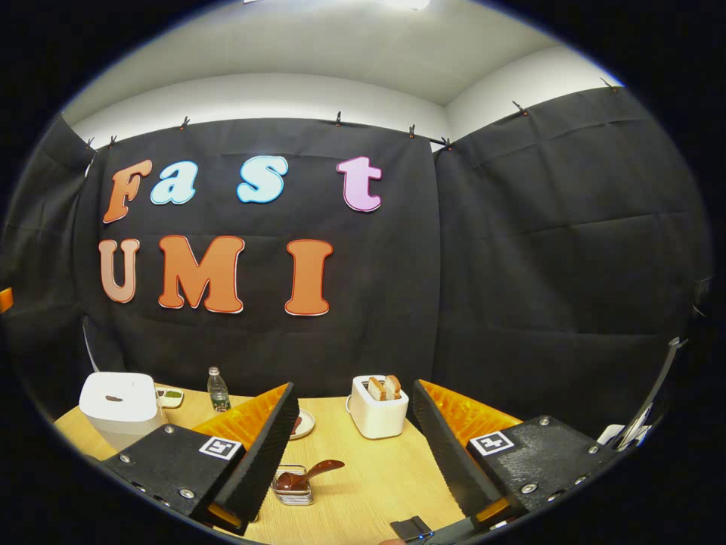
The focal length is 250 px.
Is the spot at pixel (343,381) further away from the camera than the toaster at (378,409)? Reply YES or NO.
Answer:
YES.
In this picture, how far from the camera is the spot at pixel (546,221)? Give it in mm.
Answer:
It's 609 millimetres away.
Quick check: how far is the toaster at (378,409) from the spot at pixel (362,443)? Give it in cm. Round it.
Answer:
I'd say 14 centimetres.
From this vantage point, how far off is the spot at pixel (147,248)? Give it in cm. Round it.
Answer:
Approximately 66 centimetres.
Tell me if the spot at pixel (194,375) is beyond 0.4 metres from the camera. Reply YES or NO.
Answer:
YES.
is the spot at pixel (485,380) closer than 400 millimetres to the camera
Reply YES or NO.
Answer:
NO.
